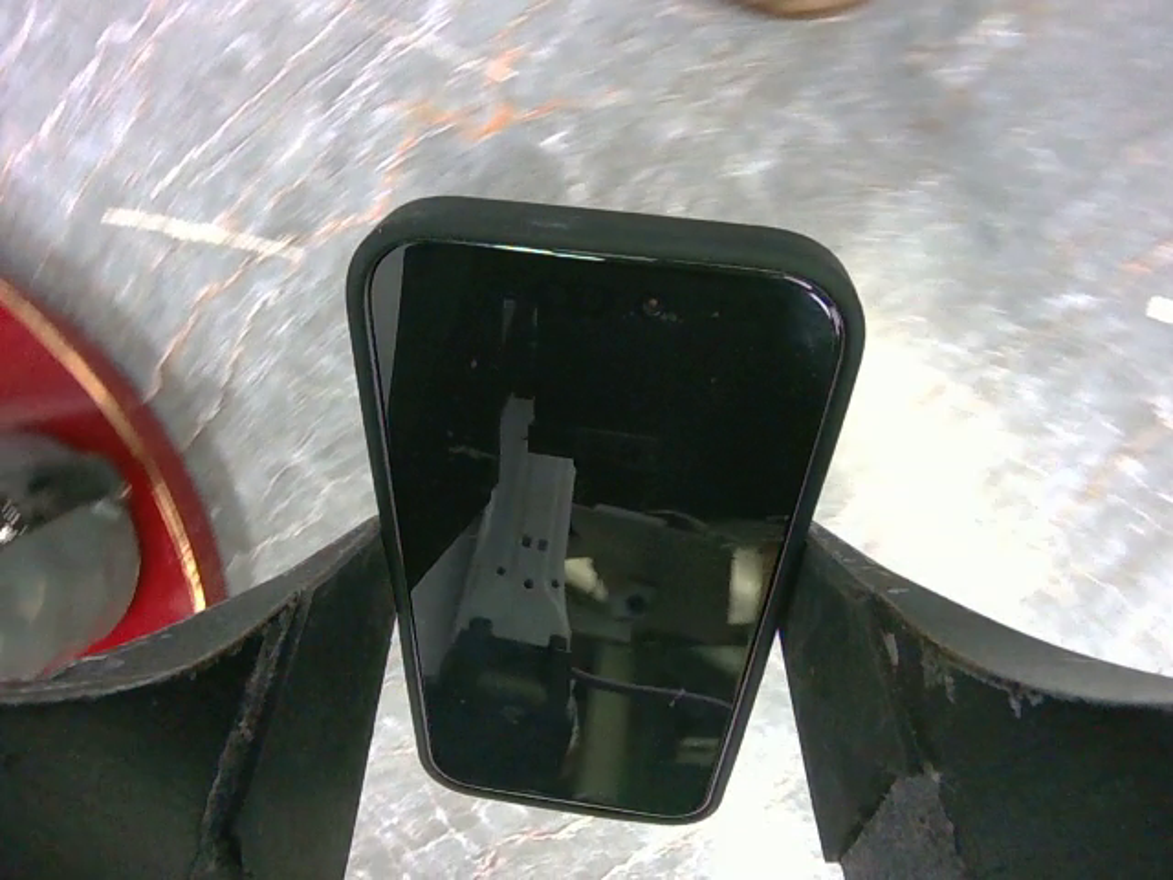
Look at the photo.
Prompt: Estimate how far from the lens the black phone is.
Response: 108 millimetres

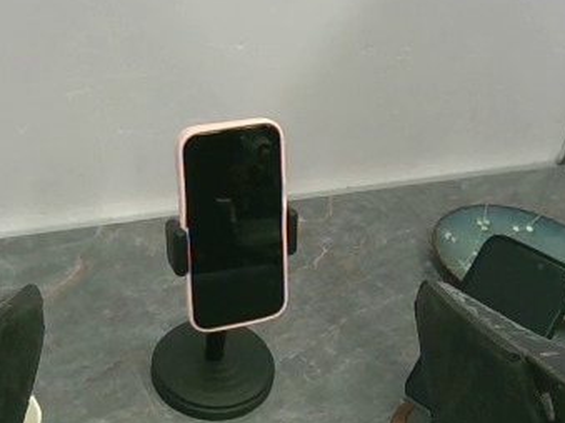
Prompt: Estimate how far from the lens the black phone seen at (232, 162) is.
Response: 439 millimetres

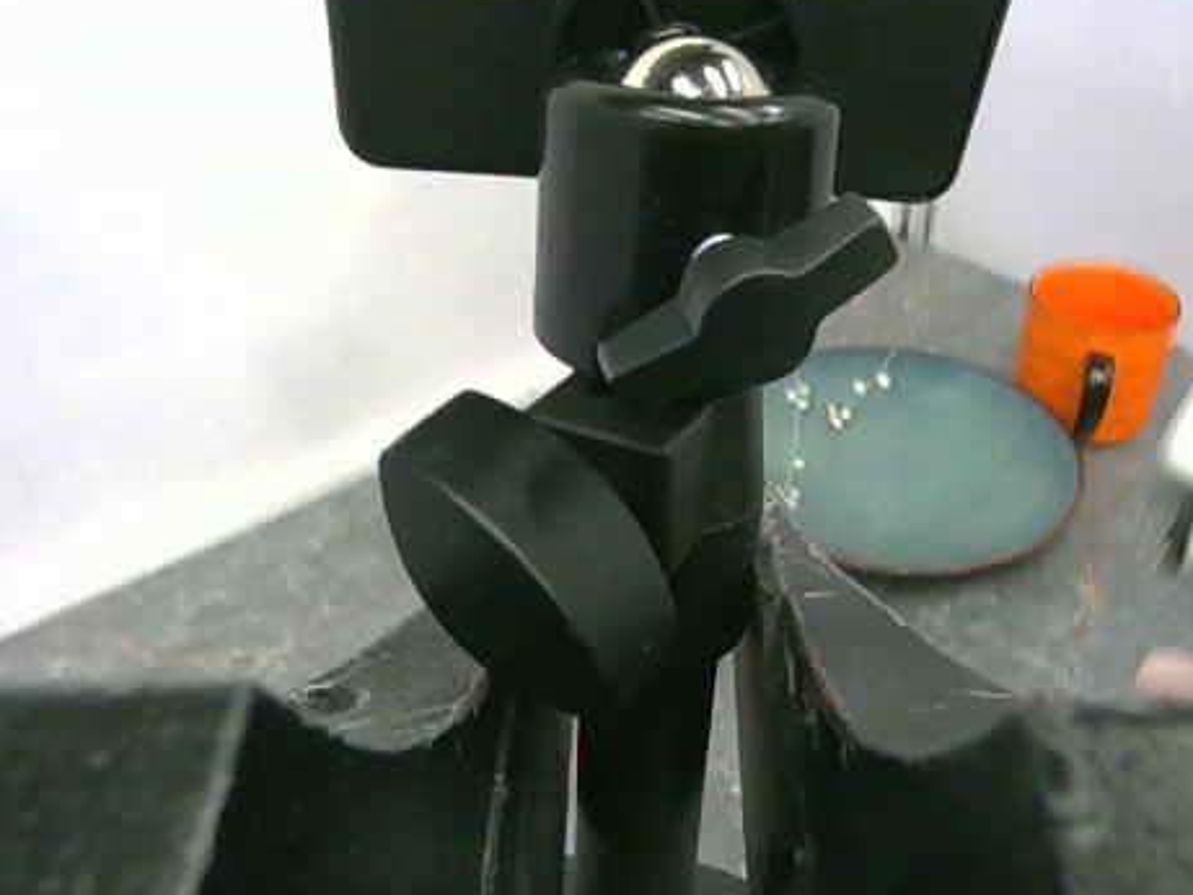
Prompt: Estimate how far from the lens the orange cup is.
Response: 578 millimetres

